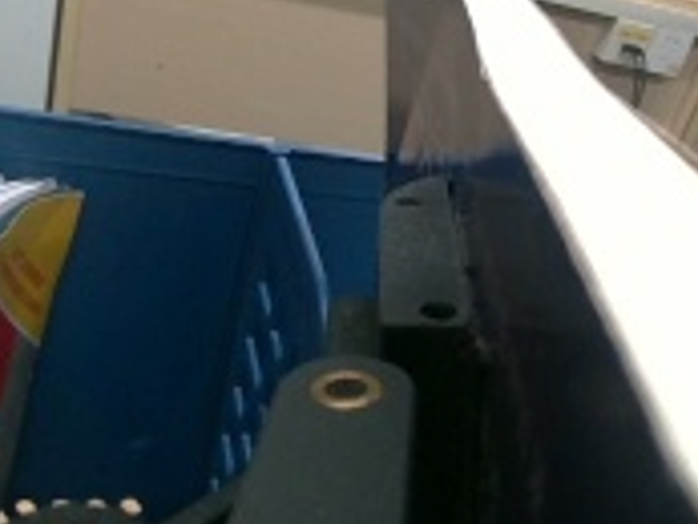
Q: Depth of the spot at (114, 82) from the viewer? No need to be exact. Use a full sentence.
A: The range from the camera to the spot at (114, 82) is 147 centimetres.
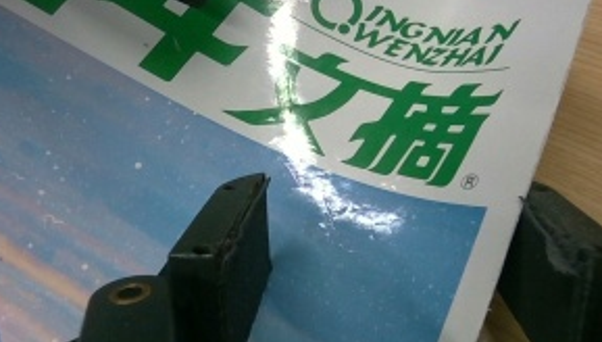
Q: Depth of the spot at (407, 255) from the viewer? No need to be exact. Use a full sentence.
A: The range from the camera to the spot at (407, 255) is 9 centimetres.
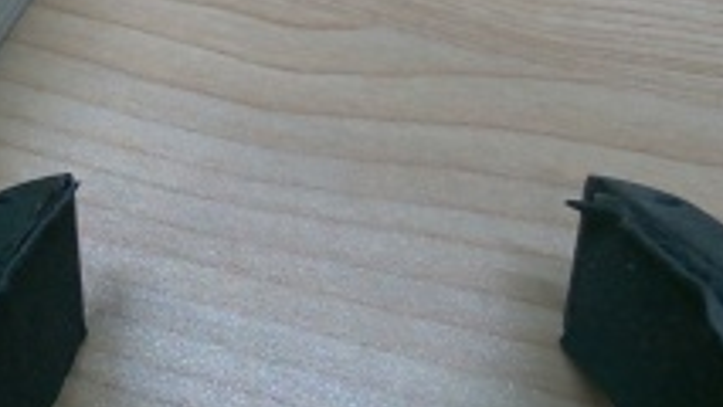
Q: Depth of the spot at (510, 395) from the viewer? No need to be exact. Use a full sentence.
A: The range from the camera to the spot at (510, 395) is 10 centimetres.
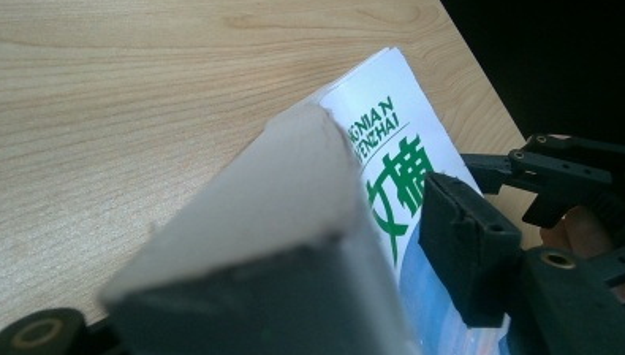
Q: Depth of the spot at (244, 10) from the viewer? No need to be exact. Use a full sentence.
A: The range from the camera to the spot at (244, 10) is 18 centimetres.
